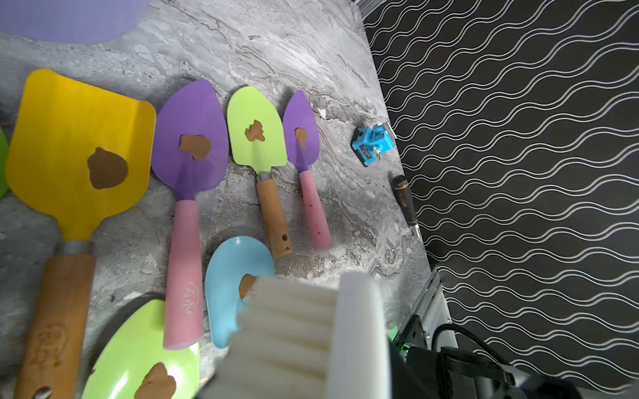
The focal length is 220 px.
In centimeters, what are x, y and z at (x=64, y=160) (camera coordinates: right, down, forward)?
(-16.7, -1.8, 14.9)

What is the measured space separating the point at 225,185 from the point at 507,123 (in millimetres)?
581

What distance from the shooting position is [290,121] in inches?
12.40

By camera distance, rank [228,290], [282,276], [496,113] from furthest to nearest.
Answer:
[496,113] → [282,276] → [228,290]

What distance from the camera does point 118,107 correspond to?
0.554 feet

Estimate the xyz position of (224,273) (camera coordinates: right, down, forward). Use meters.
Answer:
(-0.084, 0.073, 0.206)

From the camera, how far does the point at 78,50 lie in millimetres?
171

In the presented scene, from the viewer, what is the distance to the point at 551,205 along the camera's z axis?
1.483ft

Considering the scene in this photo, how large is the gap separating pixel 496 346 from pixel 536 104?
54.2 cm

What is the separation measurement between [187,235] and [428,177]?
59.6 centimetres

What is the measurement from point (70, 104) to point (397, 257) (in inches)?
20.14

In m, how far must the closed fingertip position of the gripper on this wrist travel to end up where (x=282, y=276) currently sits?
0.179

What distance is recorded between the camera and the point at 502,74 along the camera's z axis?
476 millimetres

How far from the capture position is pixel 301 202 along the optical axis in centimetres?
31.0

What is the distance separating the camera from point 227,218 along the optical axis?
0.230 metres

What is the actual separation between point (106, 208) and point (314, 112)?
29.2 cm

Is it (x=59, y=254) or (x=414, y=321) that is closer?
(x=59, y=254)

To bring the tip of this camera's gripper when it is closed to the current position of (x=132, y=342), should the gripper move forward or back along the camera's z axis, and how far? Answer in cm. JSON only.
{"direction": "forward", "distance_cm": 5.8}

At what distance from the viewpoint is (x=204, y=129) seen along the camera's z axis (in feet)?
0.728

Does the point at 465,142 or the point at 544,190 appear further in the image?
the point at 465,142

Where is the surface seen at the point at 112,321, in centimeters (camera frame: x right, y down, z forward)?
(-14.0, 8.7, 15.5)

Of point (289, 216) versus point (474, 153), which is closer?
point (289, 216)

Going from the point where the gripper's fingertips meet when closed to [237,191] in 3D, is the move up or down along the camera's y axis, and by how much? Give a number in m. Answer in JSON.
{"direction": "up", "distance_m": 0.049}

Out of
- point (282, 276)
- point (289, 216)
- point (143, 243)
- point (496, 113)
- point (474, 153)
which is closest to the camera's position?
point (143, 243)

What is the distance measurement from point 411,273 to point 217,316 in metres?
0.448

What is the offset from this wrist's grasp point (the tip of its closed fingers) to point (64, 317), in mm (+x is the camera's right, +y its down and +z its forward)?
(-139, 17, 28)

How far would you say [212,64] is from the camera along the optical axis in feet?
0.831
